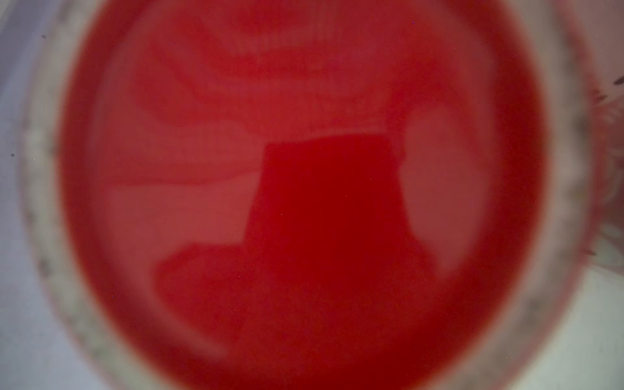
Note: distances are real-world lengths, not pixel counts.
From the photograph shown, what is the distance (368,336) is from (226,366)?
0.311 feet

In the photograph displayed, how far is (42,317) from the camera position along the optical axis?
0.124 meters

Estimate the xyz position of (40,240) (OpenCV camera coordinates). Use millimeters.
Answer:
(-151, 25, 127)

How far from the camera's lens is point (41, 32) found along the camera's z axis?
0.128 m

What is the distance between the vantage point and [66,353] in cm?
12.2

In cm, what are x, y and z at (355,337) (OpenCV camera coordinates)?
(1.9, 4.5, 7.4)

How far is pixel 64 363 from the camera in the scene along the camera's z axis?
12.2cm

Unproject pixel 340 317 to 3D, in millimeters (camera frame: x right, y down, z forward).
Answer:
(27, 77, 146)

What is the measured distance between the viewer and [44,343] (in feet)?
0.406

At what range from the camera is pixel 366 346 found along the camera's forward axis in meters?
0.069

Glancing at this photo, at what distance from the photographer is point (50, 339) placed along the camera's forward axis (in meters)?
0.123

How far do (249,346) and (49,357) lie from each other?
5.57 inches

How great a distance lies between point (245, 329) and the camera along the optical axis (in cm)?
14.7

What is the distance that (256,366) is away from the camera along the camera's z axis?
0.248ft
